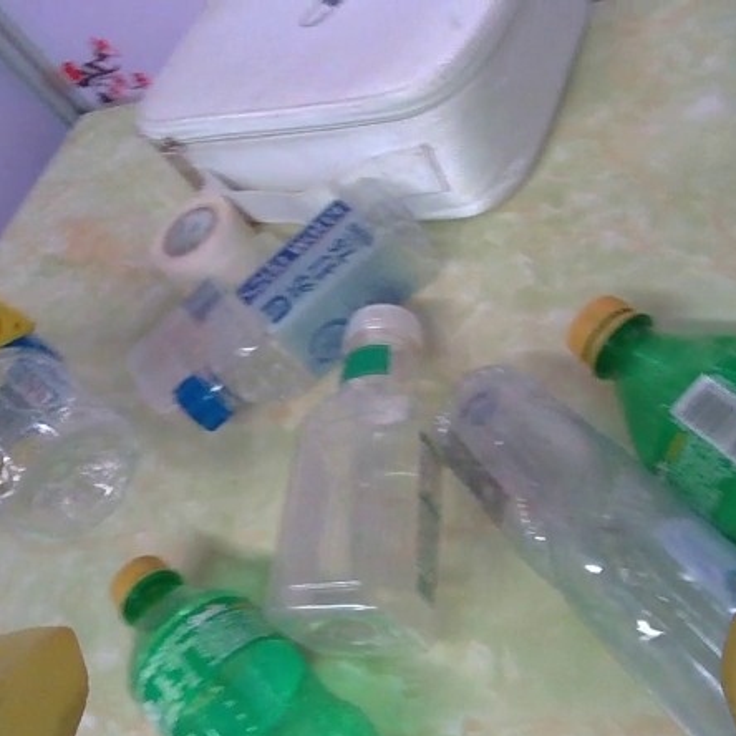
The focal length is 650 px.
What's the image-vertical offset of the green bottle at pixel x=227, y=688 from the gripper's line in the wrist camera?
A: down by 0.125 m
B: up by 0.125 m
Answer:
A: down by 0.125 m
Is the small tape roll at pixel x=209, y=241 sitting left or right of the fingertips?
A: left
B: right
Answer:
A: left
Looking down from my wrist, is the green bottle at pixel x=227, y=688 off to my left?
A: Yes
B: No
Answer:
A: Yes
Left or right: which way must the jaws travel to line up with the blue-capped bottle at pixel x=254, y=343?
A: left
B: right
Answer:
A: left
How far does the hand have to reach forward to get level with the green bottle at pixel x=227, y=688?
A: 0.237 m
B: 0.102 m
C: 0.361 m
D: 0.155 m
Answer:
B: 0.102 m
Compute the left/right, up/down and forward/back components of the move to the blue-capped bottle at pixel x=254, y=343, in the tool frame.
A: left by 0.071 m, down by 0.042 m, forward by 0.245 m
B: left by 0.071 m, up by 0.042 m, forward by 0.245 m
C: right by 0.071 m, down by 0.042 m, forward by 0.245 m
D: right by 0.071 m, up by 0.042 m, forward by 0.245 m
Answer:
A: left by 0.071 m, down by 0.042 m, forward by 0.245 m
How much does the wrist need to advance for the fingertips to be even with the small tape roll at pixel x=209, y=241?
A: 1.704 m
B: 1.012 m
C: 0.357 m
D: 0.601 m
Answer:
C: 0.357 m
